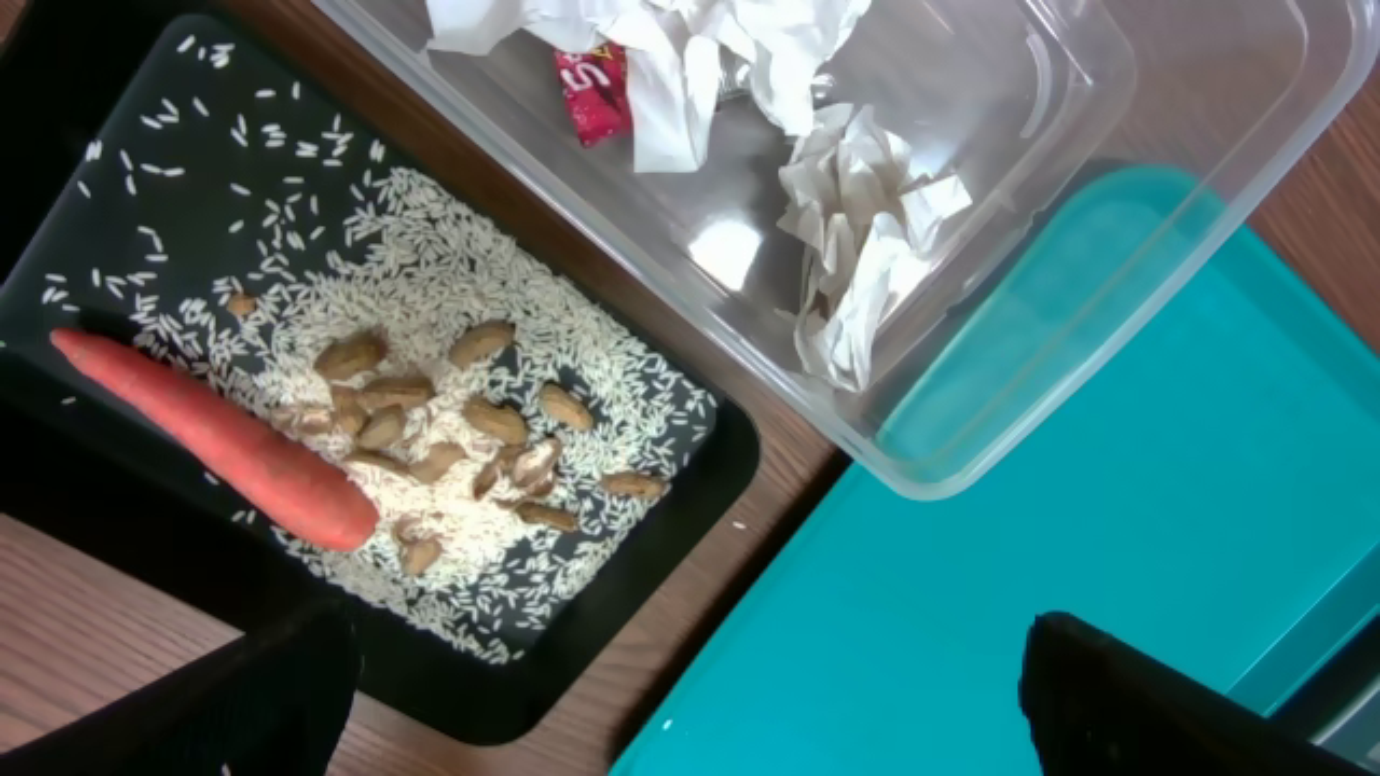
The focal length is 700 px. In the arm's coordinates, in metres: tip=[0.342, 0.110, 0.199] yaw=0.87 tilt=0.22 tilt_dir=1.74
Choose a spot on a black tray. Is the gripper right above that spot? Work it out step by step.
Black tray: pixel (126, 509)
Where the gripper would land: (617, 332)
Offset right in the image ≈ -0.193 m
Offset up in the image ≈ -0.065 m
Image right, in the arm's axes = (cos(yaw), sin(yaw)) = (cos(0.87), sin(0.87)) = (0.645, 0.764)
Image up, in the arm's axes = (-sin(yaw), cos(yaw)) = (-0.764, 0.645)
Move = offset right × image right + offset up × image up = -0.193 × (0.645, 0.764) + (-0.065) × (-0.764, 0.645) = (-0.075, -0.189) m
New position = tip + move = (0.342, 0.110) + (-0.075, -0.189) = (0.267, -0.079) m
Length of the move = √((-0.075)² + (-0.189)²) = 0.203 m
Lined up (within 0.02 m)? 0.203 ≥ 0.02, so no
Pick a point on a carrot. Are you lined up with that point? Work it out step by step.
Carrot: pixel (294, 486)
Where the gripper would land: (617, 332)
Offset right in the image ≈ -0.126 m
Offset up in the image ≈ -0.054 m
Image right, in the arm's axes = (cos(yaw), sin(yaw)) = (cos(0.87), sin(0.87)) = (0.645, 0.764)
Image up, in the arm's axes = (-sin(yaw), cos(yaw)) = (-0.764, 0.645)
Move = offset right × image right + offset up × image up = -0.126 × (0.645, 0.764) + (-0.054) × (-0.764, 0.645) = (-0.040, -0.131) m
New position = tip + move = (0.342, 0.110) + (-0.040, -0.131) = (0.302, -0.021) m
Length of the move = √((-0.040)² + (-0.131)²) = 0.137 m
Lined up (within 0.02 m)? 0.137 ≥ 0.02, so no
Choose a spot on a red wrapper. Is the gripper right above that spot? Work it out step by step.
Red wrapper: pixel (591, 72)
Where the gripper would land: (617, 332)
Offset right in the image ≈ -0.008 m
Offset up in the image ≈ 0.094 m
Image right, in the arm's axes = (cos(yaw), sin(yaw)) = (cos(0.87), sin(0.87)) = (0.645, 0.764)
Image up, in the arm's axes = (-sin(yaw), cos(yaw)) = (-0.764, 0.645)
Move = offset right × image right + offset up × image up = -0.008 × (0.645, 0.764) + 0.094 × (-0.764, 0.645) = (-0.077, 0.055) m
New position = tip + move = (0.342, 0.110) + (-0.077, 0.055) = (0.265, 0.165) m
Length of the move = √((-0.077)² + 0.055²) = 0.095 m
Lined up (within 0.02 m)? 0.095 ≥ 0.02, so no
